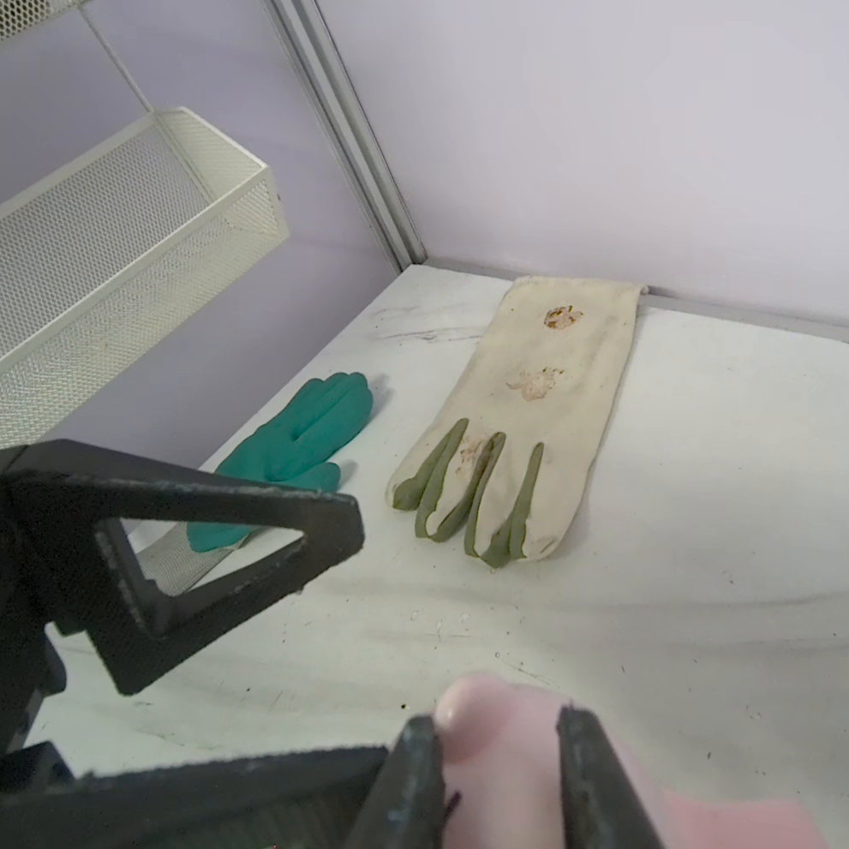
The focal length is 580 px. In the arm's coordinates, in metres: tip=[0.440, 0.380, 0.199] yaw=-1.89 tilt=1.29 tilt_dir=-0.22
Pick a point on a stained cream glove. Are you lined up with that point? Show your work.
Stained cream glove: pixel (538, 415)
Where the gripper would land if lowered vertically: (508, 758)
Offset right in the picture ≈ -0.031 m (measured in the arm's xy plane; from this camera angle, the point appears right of the landing spot)
Offset up in the picture ≈ 0.263 m
Picture right, in the arm's axes = (cos(yaw), sin(yaw)) = (cos(-1.89), sin(-1.89)) = (-0.314, -0.949)
Picture up, in the arm's axes = (-sin(yaw), cos(yaw)) = (0.949, -0.314)
Move = offset right × picture right + offset up × picture up = -0.031 × (-0.314, -0.949) + 0.263 × (0.949, -0.314) = (0.259, -0.053) m
New position = tip + move = (0.440, 0.380) + (0.259, -0.053) = (0.699, 0.327) m
Length of the move = √(0.259² + (-0.053)²) = 0.264 m
Lined up (within 0.02 m)? 0.264 ≥ 0.02, so no
